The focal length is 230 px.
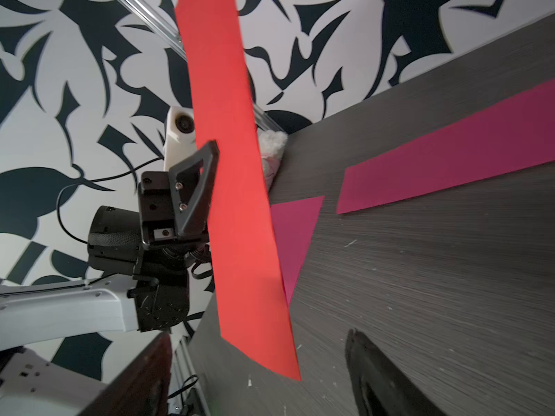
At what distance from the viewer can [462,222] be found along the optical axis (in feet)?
0.91

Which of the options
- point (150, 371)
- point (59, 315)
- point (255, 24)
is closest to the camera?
point (150, 371)

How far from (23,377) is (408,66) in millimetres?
771

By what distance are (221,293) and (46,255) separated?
2.088ft

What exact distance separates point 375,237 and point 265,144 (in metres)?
0.44

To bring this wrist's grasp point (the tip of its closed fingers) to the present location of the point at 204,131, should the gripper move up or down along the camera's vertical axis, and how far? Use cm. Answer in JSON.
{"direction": "up", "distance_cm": 11.1}

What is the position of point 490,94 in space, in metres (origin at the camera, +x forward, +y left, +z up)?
(0.325, -0.281, 0.140)

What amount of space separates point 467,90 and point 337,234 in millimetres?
273

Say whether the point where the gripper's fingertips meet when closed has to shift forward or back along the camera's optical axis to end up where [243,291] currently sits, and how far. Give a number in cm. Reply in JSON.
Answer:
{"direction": "forward", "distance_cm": 6.6}

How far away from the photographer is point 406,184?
35.5 centimetres

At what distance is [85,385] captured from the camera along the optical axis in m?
0.32

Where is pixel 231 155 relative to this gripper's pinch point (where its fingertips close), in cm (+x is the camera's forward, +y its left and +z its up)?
(6.4, 2.8, 8.5)

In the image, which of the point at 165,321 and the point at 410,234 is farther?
the point at 410,234

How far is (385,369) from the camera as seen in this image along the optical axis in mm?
73

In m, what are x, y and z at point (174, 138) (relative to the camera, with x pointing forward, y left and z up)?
(0.242, 0.110, 0.069)

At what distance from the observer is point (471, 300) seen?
0.24 meters

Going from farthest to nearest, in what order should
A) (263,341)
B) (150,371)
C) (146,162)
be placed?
(146,162)
(263,341)
(150,371)

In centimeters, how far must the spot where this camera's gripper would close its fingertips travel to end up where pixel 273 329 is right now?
4.8

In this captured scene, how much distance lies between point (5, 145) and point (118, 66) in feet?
1.03

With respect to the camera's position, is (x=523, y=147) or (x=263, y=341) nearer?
(x=263, y=341)

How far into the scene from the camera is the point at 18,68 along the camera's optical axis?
509 millimetres

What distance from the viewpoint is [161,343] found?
0.278ft

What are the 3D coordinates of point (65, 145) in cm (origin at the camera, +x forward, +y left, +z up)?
(55.7, 53.3, 14.6)

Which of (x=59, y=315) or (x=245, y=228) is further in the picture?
(x=59, y=315)

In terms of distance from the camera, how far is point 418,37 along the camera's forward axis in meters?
0.43

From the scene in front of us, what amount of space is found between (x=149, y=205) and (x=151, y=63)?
0.64 metres

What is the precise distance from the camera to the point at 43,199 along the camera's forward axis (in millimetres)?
537
